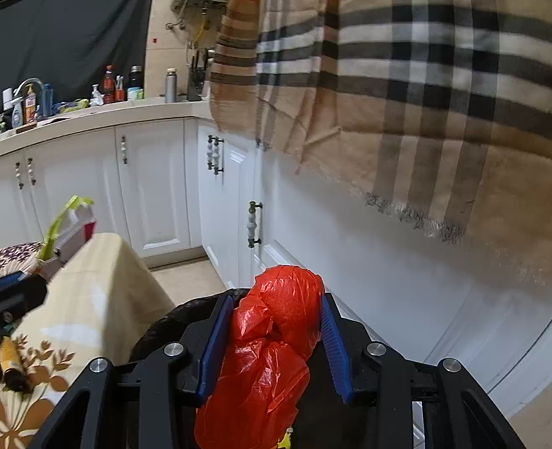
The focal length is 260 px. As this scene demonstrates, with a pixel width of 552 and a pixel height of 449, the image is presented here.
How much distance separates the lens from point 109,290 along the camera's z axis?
0.219 metres

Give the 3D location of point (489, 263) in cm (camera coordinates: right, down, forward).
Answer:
(20.6, 3.5, 18.3)

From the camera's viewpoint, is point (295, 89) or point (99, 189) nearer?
point (295, 89)

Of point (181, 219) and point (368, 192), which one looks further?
point (181, 219)

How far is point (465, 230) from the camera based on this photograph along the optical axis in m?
0.173

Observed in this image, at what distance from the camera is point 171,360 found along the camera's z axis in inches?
2.67

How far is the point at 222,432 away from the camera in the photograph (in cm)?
7.5

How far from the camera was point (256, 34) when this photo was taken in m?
0.406

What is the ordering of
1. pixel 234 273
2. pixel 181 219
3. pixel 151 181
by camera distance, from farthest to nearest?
pixel 181 219 > pixel 151 181 > pixel 234 273

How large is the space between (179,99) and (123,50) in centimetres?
52.8

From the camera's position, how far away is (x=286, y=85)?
0.330 meters

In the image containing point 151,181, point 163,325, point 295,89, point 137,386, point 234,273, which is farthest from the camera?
point 151,181

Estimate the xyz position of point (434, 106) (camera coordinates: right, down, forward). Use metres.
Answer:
(0.129, -0.098, 0.166)

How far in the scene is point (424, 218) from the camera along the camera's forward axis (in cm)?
20.4

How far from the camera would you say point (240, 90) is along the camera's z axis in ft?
1.506

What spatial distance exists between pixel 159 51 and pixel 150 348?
62.75 inches

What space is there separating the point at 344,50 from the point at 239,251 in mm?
632

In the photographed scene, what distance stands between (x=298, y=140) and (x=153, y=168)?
2.875ft

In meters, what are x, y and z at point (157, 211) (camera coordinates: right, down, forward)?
(-0.534, -0.063, 1.082)

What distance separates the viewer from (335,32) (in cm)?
22.9

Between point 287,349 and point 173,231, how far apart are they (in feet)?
3.870

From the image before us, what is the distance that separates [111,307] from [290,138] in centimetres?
29.5

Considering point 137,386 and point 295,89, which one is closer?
point 137,386
